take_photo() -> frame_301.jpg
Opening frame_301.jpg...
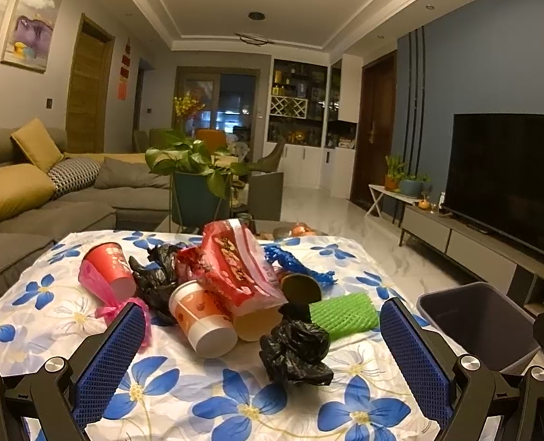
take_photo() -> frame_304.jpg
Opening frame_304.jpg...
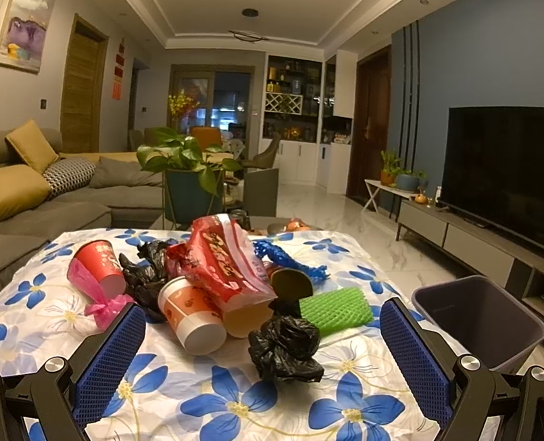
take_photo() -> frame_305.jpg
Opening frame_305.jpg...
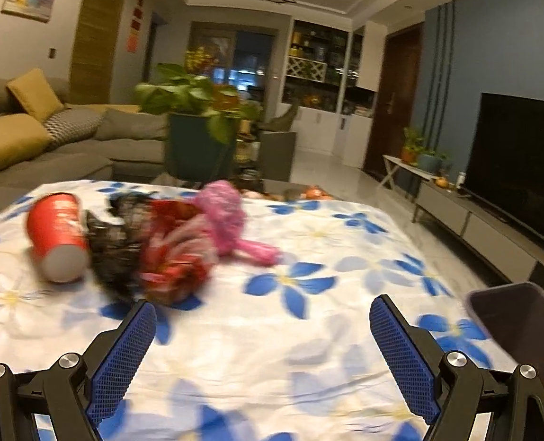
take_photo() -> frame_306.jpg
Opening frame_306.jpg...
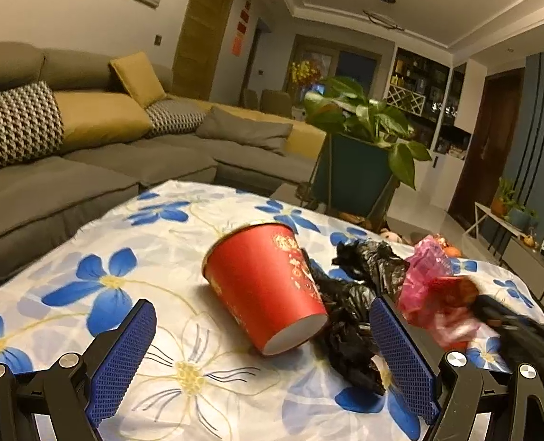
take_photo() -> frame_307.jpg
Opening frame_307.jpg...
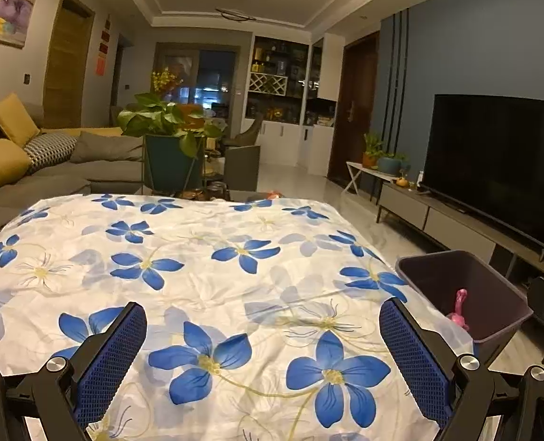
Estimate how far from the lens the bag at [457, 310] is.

~0.438 m

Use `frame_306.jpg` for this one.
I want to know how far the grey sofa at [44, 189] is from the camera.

~0.604 m

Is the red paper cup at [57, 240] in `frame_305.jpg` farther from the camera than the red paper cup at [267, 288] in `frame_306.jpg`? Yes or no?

Yes

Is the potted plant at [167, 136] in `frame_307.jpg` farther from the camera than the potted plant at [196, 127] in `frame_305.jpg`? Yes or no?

Yes

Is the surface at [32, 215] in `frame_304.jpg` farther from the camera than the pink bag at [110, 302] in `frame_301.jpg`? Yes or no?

Yes

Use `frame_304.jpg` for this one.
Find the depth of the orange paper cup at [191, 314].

~0.303 m

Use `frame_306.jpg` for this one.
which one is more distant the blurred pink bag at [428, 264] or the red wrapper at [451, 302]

The blurred pink bag

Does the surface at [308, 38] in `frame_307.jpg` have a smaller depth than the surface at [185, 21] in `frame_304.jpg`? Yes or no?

No

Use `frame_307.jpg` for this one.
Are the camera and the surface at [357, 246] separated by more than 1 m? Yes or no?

No

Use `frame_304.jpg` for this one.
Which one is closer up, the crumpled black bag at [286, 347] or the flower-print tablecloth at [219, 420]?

The flower-print tablecloth

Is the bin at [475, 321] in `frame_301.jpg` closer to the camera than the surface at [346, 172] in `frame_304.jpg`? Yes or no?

Yes

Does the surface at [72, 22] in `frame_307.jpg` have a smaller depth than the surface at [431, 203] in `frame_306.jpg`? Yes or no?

Yes

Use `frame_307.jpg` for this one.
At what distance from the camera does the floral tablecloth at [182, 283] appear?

~0.341 m

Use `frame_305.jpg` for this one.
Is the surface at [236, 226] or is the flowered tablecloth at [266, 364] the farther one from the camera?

The surface at [236, 226]

